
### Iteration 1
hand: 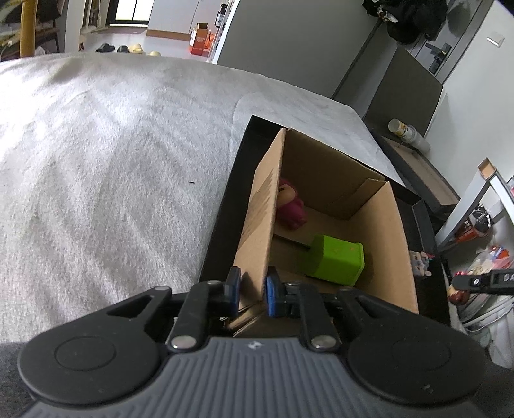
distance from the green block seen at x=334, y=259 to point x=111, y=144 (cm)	31.2

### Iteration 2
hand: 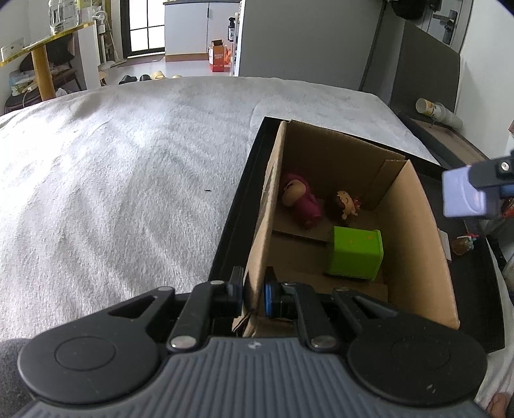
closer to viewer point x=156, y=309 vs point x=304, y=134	point x=156, y=309
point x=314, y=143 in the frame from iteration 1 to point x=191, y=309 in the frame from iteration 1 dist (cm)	18.8

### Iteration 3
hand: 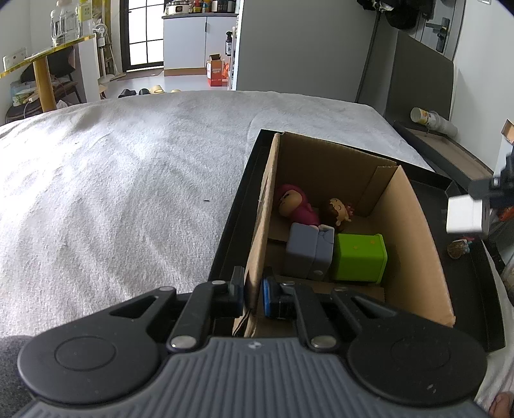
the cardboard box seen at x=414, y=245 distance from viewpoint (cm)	14.5
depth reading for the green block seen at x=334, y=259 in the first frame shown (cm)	16.5
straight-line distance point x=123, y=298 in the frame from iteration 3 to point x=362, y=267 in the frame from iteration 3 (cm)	23.0
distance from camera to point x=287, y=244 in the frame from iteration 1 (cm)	20.2
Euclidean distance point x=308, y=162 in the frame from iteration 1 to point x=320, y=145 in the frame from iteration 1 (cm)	2.3
